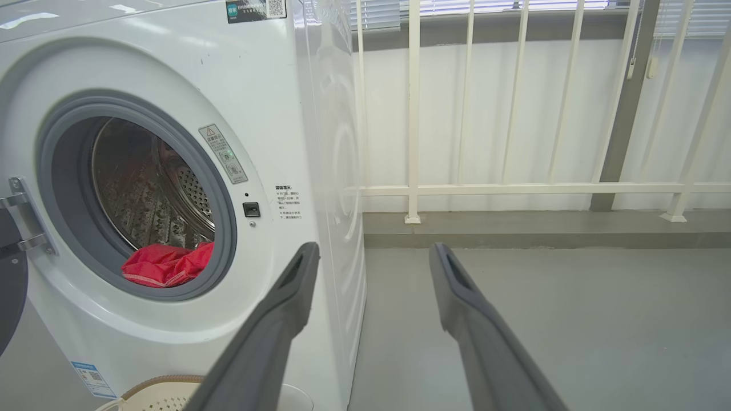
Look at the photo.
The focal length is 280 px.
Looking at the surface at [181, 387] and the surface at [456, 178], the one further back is the surface at [456, 178].
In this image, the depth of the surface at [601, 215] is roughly 129 cm.
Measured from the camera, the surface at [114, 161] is 61 cm away.
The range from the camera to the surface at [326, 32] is 42 cm.
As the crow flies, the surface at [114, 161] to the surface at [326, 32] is 56 cm.
